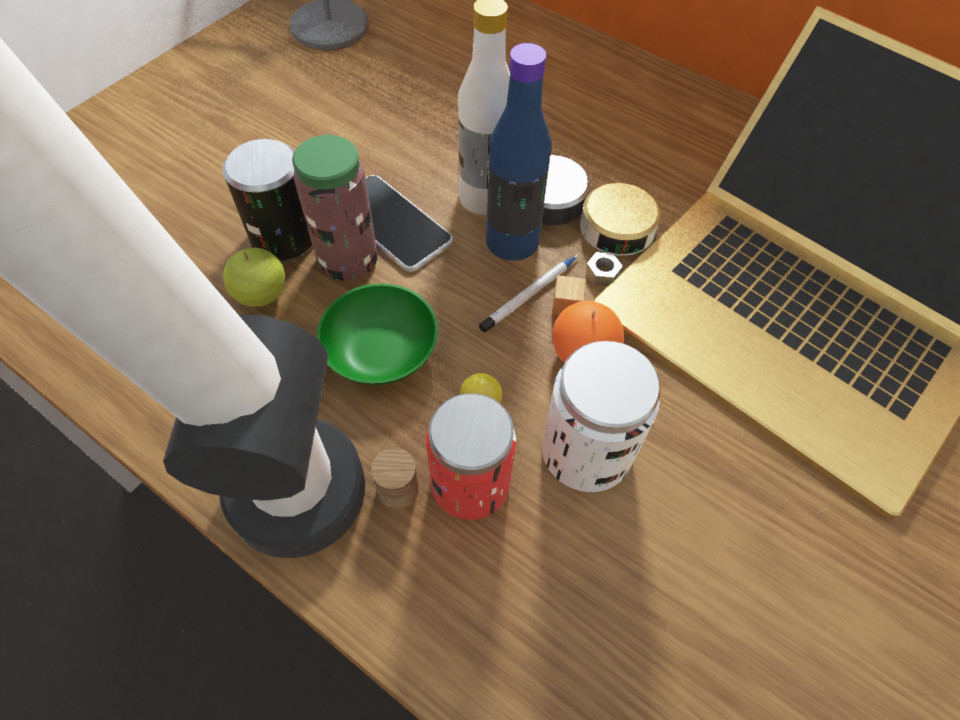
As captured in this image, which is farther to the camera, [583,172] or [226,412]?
[583,172]

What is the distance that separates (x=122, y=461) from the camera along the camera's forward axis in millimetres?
624

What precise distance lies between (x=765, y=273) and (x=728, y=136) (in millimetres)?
234

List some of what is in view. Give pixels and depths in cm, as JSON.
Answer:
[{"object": "can", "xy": [268, 197], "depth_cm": 66.9}, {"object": "bottle", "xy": [482, 102], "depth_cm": 67.0}]

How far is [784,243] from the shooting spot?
76.3cm

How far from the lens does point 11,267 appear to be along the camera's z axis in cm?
29.7

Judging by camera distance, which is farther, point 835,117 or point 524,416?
point 835,117

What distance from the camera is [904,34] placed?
76.1cm

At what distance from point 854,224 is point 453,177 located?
44.6 cm

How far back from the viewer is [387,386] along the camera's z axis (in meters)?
0.671

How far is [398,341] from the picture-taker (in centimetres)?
69.4

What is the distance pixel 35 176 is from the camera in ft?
0.903

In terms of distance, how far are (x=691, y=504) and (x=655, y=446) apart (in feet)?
0.201

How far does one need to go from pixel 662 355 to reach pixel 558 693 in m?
0.327

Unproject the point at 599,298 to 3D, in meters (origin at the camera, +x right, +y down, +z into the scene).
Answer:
(0.125, -0.064, 0.717)

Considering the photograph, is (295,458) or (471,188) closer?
(295,458)

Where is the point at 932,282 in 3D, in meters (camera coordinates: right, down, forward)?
(0.461, -0.079, 0.700)

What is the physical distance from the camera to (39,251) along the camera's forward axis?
0.960 feet
